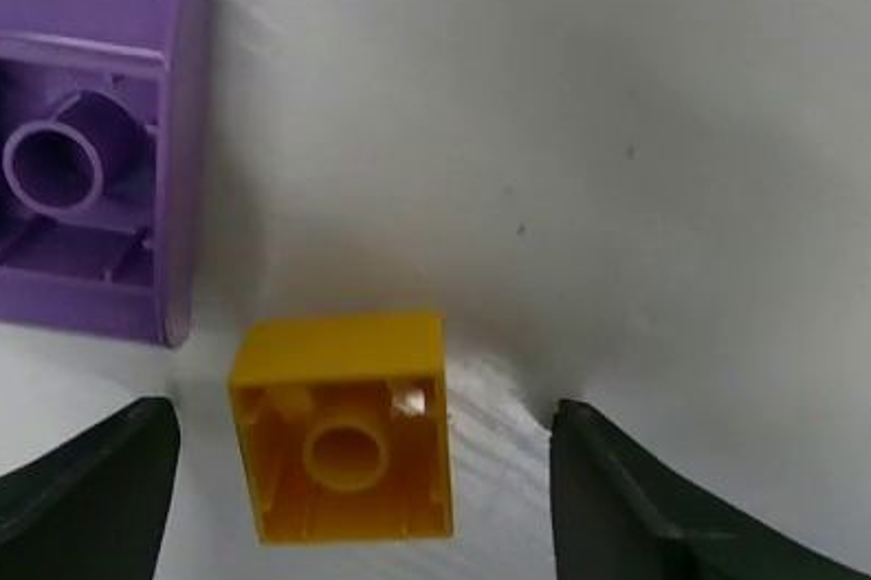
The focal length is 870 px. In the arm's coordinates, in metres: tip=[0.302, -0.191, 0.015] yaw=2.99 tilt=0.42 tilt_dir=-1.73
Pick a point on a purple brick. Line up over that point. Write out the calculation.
Purple brick: pixel (64, 12)
Spot straight below the gripper: (340, 422)
Error right in the image ≈ -0.032 m
Error up in the image ≈ 0.069 m
Image right, in the arm's axes = (cos(yaw), sin(yaw)) = (cos(2.99), sin(2.99)) = (-0.989, 0.151)
Image up, in the arm's axes = (-sin(yaw), cos(yaw)) = (-0.151, -0.989)
Move = error right × image right + error up × image up = -0.032 × (-0.989, 0.151) + 0.069 × (-0.151, -0.989) = (0.021, -0.073) m
New position = tip + move = (0.302, -0.191) + (0.021, -0.073) = (0.323, -0.264) m
Distance to move = √(0.021² + (-0.073)²) = 0.076 m
Lined up already (within 0.02 m)? 0.076 ≥ 0.02, so no
